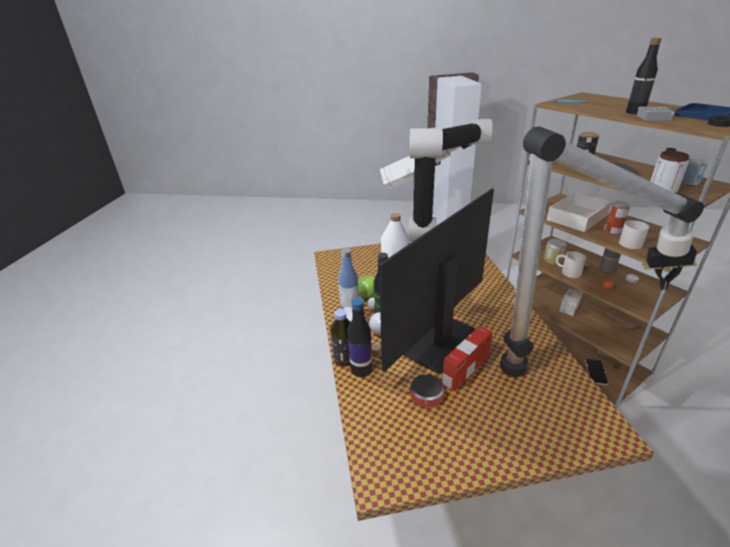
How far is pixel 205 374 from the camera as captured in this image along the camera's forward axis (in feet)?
7.053

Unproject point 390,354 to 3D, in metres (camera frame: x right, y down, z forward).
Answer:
(0.061, 0.196, 1.044)

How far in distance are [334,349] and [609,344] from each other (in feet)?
4.393

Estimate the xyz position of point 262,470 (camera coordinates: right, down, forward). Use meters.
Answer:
(-0.405, 0.779, 1.695)

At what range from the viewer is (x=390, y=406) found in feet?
3.491

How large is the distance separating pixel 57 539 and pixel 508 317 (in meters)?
1.729

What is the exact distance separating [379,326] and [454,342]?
22.1 centimetres

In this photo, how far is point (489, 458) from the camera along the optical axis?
0.935 metres

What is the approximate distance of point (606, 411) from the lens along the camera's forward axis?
1023mm

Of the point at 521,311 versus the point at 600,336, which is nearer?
the point at 521,311

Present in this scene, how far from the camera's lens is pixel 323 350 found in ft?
7.407

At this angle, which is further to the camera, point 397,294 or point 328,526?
point 328,526

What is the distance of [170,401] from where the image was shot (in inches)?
79.19

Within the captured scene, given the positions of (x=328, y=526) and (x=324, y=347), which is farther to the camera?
(x=324, y=347)

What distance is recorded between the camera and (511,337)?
1.088 meters

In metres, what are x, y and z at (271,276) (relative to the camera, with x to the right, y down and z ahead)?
(-0.628, 0.021, 2.882)

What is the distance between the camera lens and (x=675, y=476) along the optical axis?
1604 millimetres

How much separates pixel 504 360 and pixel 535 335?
0.616 ft

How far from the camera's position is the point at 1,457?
1798 millimetres

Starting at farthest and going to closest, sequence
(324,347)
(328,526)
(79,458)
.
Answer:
(324,347) → (79,458) → (328,526)

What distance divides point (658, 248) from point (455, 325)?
55.5 centimetres

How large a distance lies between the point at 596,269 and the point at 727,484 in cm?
91.6

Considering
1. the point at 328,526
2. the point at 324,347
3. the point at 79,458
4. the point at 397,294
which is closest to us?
the point at 397,294
